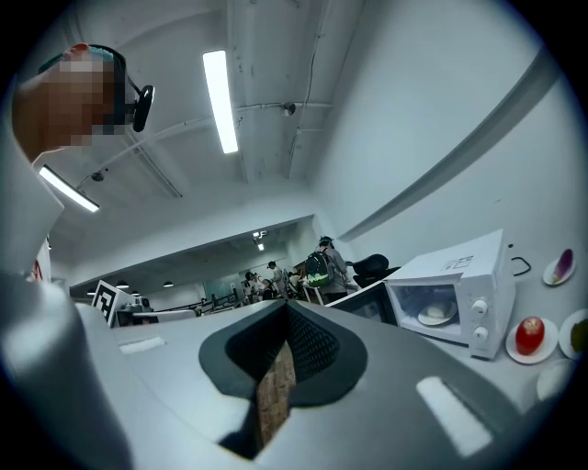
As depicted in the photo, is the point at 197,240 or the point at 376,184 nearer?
the point at 376,184

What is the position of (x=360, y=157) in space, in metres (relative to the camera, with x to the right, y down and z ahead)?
(0.854, -0.930, 1.495)

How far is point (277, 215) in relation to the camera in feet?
9.069

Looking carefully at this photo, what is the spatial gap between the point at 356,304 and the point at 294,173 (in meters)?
2.962

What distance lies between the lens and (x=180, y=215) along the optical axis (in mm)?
2445

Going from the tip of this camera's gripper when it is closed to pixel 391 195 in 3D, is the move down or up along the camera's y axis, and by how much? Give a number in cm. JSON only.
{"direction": "up", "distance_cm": 45.2}

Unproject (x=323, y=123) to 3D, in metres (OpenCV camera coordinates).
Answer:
(0.513, -1.745, 1.856)

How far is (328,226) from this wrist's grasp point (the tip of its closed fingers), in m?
2.739

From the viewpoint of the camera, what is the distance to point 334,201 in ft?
7.716

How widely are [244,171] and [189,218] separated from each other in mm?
1484

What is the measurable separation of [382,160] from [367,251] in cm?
144.4

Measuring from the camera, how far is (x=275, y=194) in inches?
113.98

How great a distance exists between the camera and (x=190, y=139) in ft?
5.325

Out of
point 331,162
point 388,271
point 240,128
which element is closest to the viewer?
point 388,271

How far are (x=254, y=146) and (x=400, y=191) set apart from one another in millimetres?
2278

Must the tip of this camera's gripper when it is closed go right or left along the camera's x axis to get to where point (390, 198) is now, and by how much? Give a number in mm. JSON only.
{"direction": "right", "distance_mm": 1085}

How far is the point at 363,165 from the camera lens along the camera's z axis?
4.959ft

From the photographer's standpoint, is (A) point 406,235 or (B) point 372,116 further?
(A) point 406,235

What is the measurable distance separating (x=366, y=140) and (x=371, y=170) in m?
0.352

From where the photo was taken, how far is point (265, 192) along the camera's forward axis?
287.2 centimetres

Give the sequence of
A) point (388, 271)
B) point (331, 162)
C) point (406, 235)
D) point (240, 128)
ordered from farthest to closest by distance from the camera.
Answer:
point (331, 162) > point (240, 128) > point (406, 235) > point (388, 271)

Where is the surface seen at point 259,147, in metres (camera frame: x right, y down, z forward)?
(-0.575, -1.517, 2.214)

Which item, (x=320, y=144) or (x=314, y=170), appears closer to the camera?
(x=320, y=144)

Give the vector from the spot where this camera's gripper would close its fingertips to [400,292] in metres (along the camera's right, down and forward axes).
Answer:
(0.486, 0.214, 0.386)

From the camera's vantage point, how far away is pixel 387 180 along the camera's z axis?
1.267 m

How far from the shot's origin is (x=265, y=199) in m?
2.823

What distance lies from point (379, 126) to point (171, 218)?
3.794 metres
